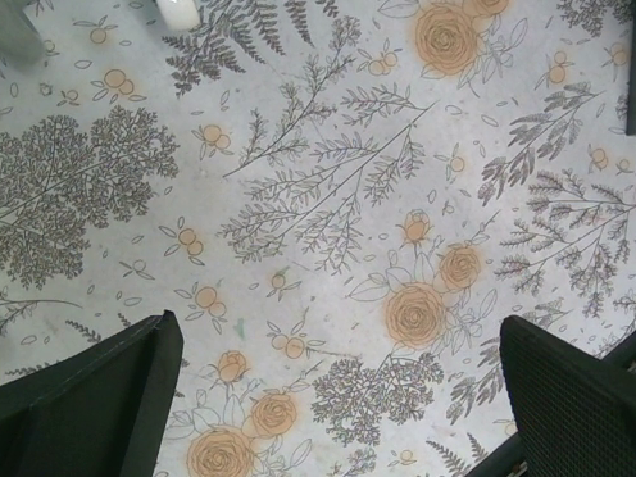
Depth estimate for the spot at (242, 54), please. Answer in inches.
13 inches
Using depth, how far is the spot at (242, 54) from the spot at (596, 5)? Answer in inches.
9 inches
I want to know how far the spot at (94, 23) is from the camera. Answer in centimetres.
31 centimetres
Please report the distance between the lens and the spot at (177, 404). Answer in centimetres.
33 centimetres
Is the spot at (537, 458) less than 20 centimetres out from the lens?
yes
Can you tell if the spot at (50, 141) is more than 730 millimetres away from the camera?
no
